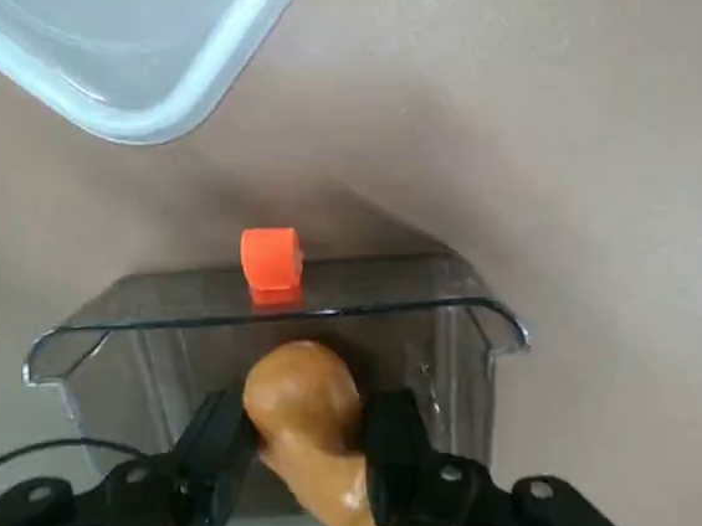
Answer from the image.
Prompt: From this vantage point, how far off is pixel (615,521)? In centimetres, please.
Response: About 20.5 centimetres from the camera.

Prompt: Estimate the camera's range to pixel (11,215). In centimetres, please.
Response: About 15.6 centimetres.

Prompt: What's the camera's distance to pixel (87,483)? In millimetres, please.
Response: Pixel (87,483) sits about 202 millimetres away.

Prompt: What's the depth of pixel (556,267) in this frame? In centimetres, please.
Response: I'd estimate 16.1 centimetres.

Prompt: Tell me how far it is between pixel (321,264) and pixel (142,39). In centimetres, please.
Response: Around 8.5 centimetres.

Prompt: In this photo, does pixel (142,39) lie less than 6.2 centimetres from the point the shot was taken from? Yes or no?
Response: no

